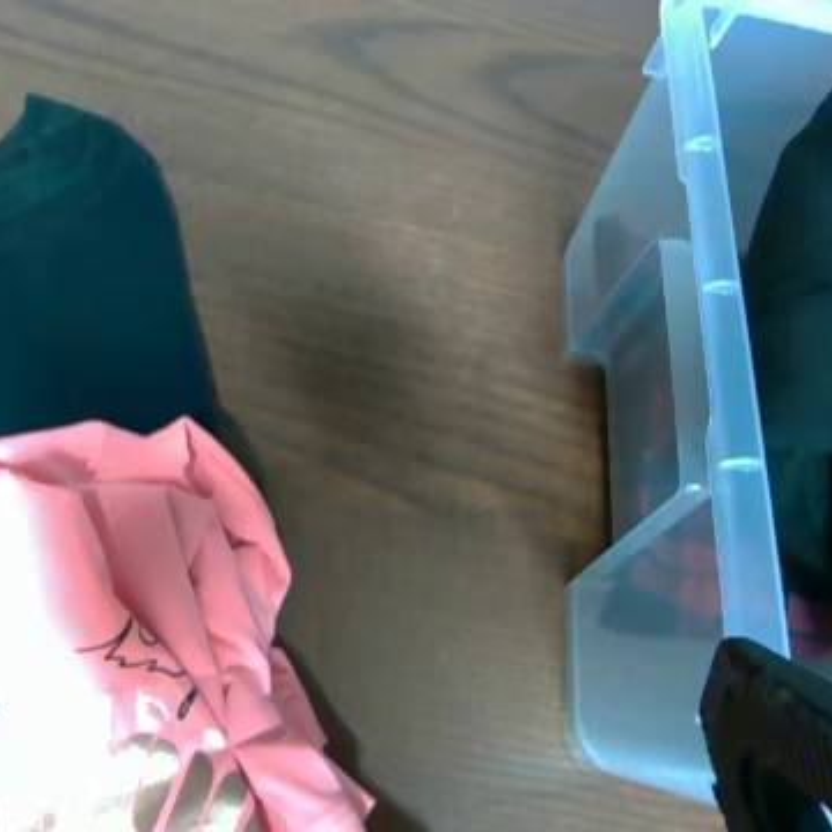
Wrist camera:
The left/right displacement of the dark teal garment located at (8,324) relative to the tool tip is 11.8 cm left.
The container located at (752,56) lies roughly 25.6 cm from the fingertips.
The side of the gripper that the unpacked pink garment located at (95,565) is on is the left.
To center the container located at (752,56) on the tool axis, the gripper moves 14.0 cm right and 7.1 cm up.
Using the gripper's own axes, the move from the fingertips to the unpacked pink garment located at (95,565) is 6.6 cm left, 5.9 cm down and 10.2 cm forward.
